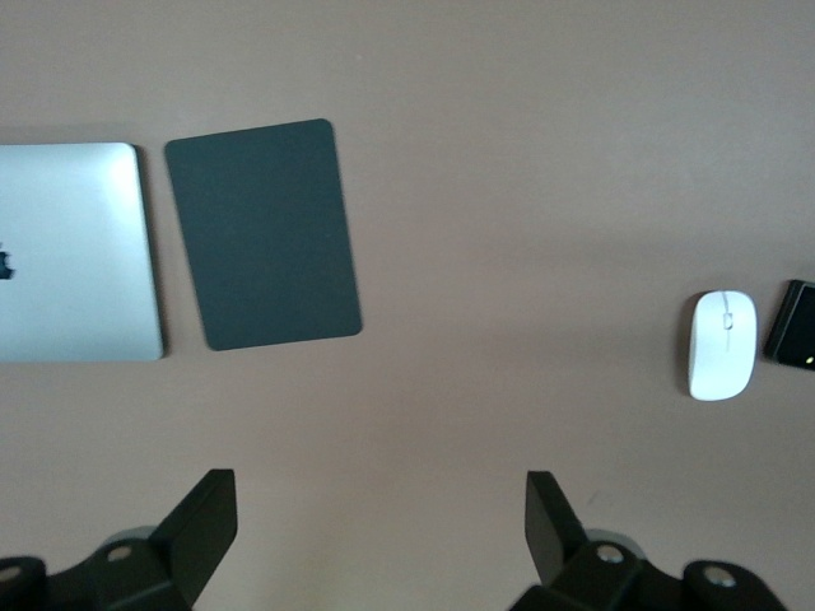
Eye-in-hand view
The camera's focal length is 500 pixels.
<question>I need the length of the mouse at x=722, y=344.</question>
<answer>4.4 inches.</answer>
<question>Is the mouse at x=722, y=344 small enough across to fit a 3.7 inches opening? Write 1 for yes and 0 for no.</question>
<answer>1</answer>
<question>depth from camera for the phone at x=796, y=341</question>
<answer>18.9 inches.</answer>
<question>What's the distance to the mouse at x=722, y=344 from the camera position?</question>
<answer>18.5 inches.</answer>
